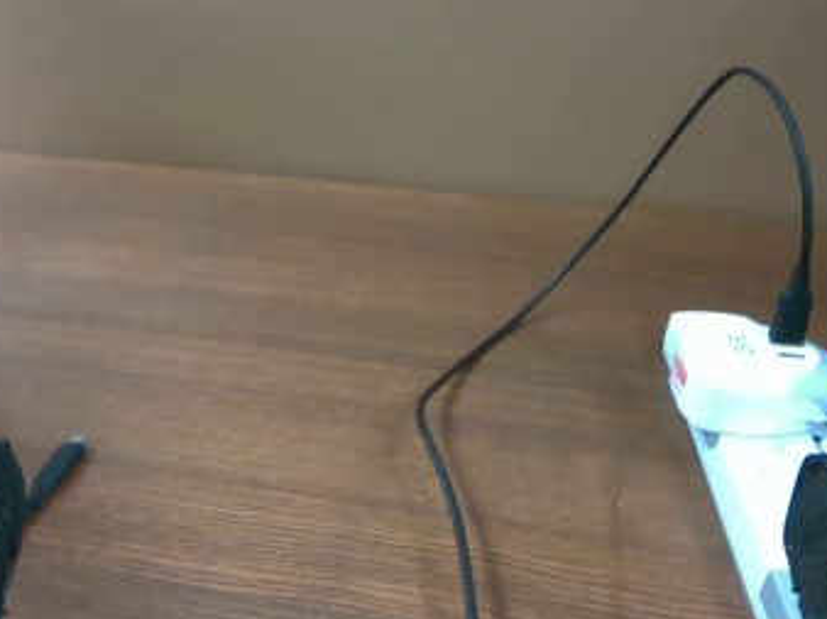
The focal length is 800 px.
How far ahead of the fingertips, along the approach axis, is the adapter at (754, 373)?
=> 209 millimeters
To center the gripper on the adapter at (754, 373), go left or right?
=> right
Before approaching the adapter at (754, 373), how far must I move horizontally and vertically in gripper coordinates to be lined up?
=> right: 149 millimeters and down: 138 millimeters
